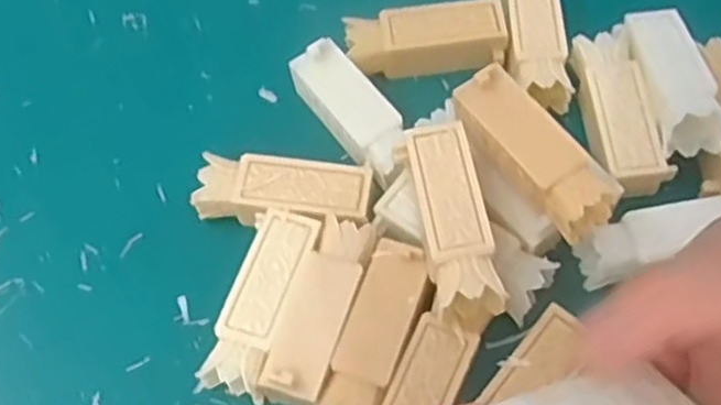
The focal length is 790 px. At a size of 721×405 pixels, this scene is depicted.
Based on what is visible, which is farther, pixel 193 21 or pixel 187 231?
pixel 193 21

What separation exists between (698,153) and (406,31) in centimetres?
11.4

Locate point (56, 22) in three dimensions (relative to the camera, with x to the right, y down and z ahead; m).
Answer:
(-0.128, -0.076, 0.338)

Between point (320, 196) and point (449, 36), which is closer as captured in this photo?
point (320, 196)

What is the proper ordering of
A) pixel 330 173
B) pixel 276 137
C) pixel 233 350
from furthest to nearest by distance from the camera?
pixel 276 137, pixel 330 173, pixel 233 350

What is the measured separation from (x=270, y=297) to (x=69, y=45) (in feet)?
0.500

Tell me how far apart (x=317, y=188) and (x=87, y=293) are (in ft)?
0.297

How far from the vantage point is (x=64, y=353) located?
0.272 m

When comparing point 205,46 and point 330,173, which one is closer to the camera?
point 330,173

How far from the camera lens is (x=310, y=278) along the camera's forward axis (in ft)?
0.848

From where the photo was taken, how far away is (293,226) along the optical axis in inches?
10.57

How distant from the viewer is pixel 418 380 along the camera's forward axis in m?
0.242

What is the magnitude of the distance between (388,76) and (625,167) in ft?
0.323

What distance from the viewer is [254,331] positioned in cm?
25.2

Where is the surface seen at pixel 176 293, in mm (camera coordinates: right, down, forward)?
(-65, 32, 280)

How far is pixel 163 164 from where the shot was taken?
0.304 metres

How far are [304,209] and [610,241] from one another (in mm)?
102

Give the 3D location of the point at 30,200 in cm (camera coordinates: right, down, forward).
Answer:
(-12.4, -0.1, 30.1)

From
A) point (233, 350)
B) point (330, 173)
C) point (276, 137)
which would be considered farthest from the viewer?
point (276, 137)

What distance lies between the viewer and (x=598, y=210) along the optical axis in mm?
259

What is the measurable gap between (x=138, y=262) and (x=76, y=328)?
31 millimetres

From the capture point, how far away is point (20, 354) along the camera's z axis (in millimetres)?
273

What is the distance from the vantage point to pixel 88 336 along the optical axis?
0.275 m
